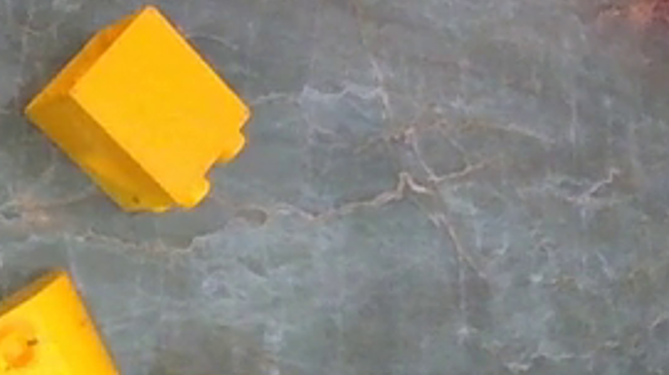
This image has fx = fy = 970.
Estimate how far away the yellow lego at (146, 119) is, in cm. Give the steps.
True size ≈ 4.0 cm
Opposite edges: (92, 174), (204, 63)
Size in pixels = sqrt((204 - 92)^2 + (174 - 63)^2) = 158 px
Depth = focal length * true size / size in pixels = 970 * 4.0 / 158 = 24.6 cm
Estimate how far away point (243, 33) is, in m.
0.290
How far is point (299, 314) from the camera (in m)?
0.282
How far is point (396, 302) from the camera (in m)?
0.303
